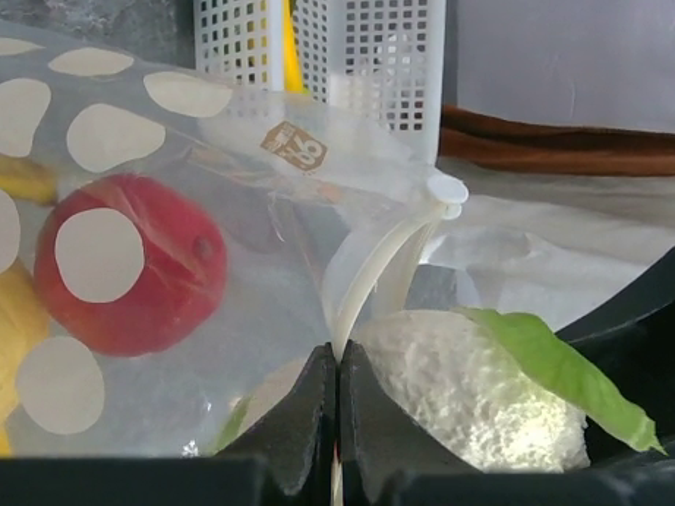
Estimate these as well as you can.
Q: what depth is point (644, 31) at
A: roughly 77.6 cm
Q: Which sits closer to the camera, point (73, 116) or point (377, 106), in this frame?
A: point (73, 116)
Q: Can you tell if point (164, 247) is more than 30 cm away from the camera? Return a boolean.
A: false
